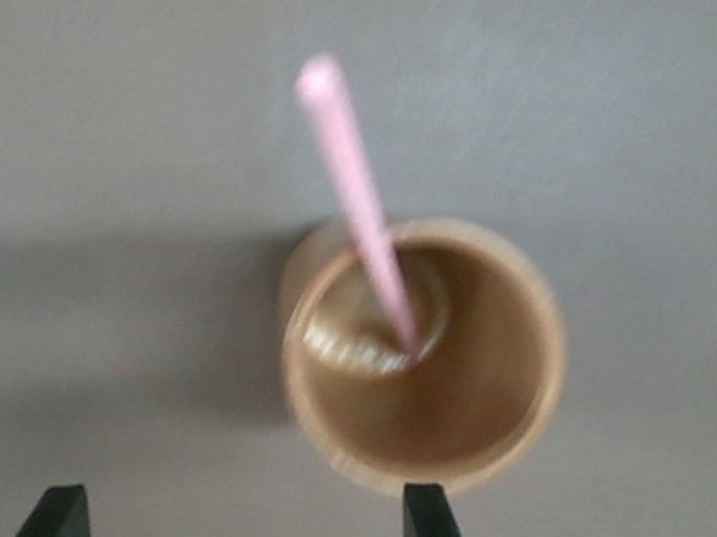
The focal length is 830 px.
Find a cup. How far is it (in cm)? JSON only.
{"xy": [449, 417], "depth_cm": 28.6}
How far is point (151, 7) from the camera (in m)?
0.35
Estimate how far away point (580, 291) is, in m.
0.36
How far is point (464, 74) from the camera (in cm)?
35.6
